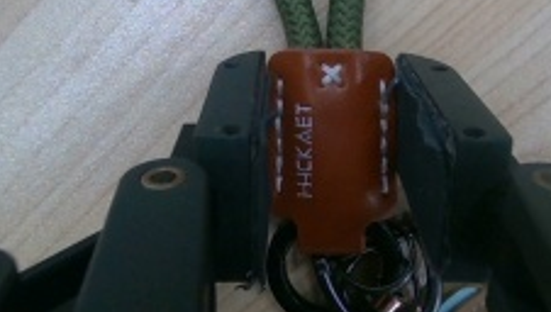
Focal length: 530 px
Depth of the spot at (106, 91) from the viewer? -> Depth: 11.1 cm.
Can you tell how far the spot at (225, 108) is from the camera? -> Roughly 7.9 cm from the viewpoint.
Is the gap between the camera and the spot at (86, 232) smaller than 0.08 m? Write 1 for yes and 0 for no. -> 0
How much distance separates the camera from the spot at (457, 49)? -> About 10.9 cm from the camera.
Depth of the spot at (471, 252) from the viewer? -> Looks like 7.9 cm.
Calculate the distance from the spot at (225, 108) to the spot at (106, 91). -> Best guess: 4.3 cm.
